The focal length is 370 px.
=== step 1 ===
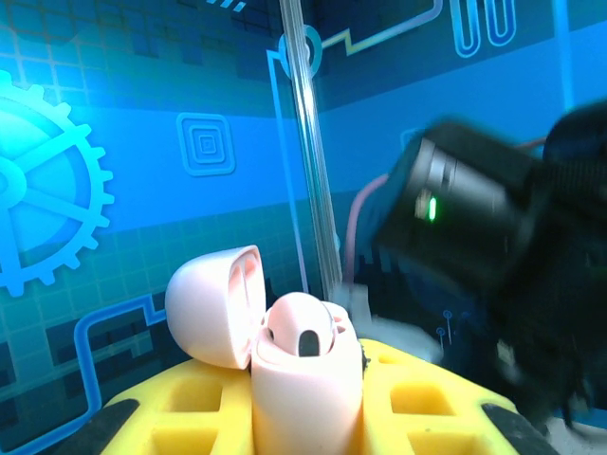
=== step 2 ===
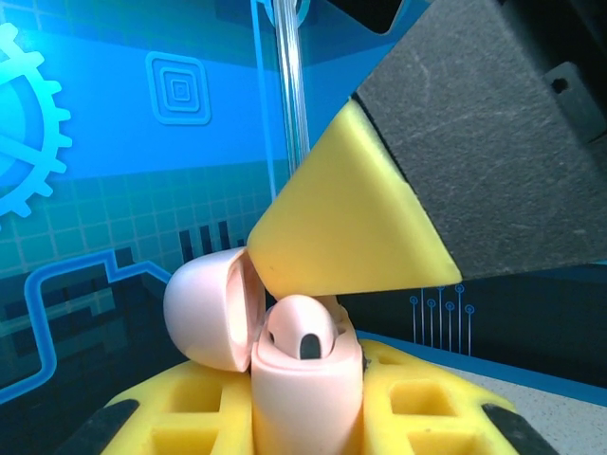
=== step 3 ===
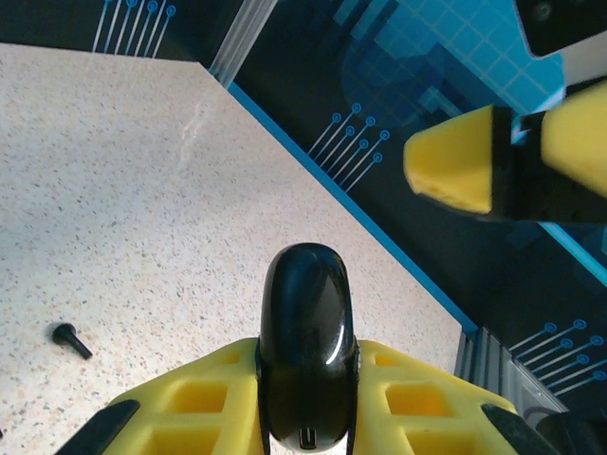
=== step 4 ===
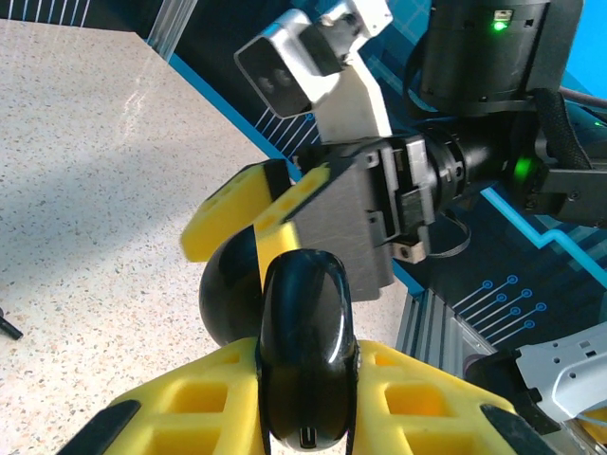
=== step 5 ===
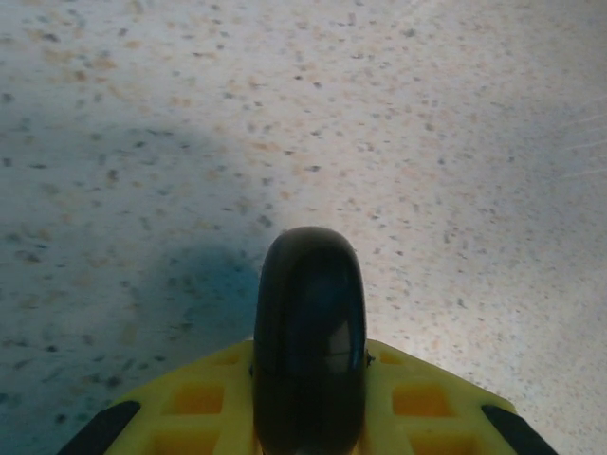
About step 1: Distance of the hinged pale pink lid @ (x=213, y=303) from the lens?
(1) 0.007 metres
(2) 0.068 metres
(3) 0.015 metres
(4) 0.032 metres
(2) 0.068 metres
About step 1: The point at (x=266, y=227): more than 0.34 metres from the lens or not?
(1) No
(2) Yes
(2) Yes
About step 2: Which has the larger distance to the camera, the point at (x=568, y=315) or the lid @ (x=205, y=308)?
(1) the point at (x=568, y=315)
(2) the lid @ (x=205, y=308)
(1) the point at (x=568, y=315)
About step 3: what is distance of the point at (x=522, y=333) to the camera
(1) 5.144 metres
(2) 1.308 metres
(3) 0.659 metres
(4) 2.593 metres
(3) 0.659 metres
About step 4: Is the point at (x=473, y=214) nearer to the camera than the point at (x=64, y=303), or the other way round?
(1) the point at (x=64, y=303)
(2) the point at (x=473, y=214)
(1) the point at (x=64, y=303)
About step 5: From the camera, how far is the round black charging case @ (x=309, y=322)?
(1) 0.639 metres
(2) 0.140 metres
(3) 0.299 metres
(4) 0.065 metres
(4) 0.065 metres
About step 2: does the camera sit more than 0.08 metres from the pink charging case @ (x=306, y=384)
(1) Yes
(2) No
(2) No
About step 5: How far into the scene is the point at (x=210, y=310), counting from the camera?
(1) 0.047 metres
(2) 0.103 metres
(2) 0.103 metres
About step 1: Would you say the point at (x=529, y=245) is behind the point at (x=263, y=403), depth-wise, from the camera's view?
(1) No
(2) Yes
(2) Yes
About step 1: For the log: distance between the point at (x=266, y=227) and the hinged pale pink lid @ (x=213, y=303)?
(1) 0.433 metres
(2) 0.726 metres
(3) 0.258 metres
(2) 0.726 metres
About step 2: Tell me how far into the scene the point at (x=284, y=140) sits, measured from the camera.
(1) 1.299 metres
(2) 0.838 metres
(2) 0.838 metres
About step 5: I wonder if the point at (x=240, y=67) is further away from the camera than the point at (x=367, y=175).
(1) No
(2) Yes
(1) No
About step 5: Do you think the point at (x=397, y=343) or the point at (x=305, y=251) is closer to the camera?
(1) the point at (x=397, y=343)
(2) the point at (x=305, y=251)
(2) the point at (x=305, y=251)
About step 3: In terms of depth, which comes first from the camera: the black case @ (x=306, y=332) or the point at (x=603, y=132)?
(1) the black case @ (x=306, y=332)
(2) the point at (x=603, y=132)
(1) the black case @ (x=306, y=332)
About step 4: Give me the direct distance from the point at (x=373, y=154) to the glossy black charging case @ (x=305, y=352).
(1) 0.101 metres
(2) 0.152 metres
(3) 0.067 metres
(1) 0.101 metres
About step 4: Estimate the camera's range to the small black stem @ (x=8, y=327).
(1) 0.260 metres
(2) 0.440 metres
(1) 0.260 metres
